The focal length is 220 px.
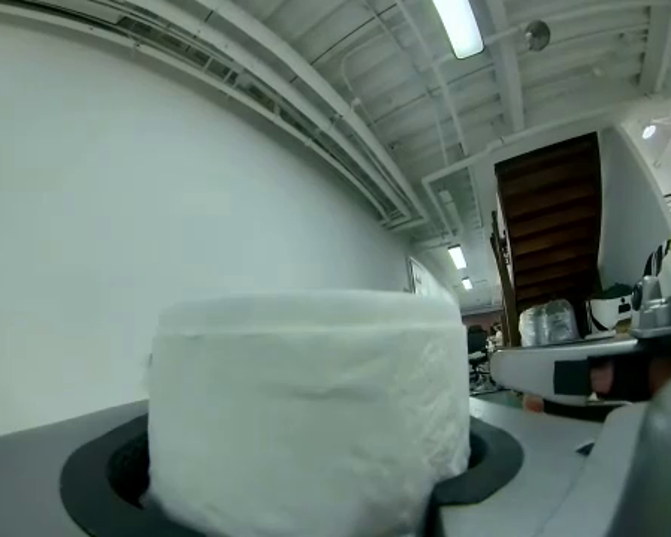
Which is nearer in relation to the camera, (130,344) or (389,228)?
(130,344)

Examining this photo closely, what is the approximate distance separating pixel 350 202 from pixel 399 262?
1150 mm

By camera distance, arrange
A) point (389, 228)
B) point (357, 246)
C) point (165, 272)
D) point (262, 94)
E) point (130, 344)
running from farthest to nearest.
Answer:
point (389, 228), point (357, 246), point (262, 94), point (165, 272), point (130, 344)

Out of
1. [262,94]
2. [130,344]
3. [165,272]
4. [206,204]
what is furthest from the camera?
[262,94]

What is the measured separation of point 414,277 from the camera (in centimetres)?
323.1

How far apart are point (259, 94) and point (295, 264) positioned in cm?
123.5

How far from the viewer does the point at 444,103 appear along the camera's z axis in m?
1.646

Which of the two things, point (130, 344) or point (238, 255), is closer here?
point (130, 344)

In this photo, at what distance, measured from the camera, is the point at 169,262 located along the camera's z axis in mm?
755

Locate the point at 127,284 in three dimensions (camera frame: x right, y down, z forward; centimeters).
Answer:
(-73.4, 4.8, 60.3)

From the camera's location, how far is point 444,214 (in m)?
2.693

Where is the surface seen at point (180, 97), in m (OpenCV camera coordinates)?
(-0.841, -1.006, 0.942)

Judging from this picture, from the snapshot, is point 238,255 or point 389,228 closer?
point 238,255

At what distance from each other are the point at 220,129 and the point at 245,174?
333 millimetres

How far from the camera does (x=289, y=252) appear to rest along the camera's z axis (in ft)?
4.412

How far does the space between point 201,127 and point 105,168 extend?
0.601 m

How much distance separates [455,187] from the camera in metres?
2.631

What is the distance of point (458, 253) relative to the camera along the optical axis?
12.151ft

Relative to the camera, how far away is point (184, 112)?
0.954 meters

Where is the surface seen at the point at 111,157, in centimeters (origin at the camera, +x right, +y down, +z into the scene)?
(-89.9, -48.8, 61.6)

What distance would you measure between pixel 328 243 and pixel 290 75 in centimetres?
128.2

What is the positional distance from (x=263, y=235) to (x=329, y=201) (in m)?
0.867

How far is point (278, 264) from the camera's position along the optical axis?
4.099 ft
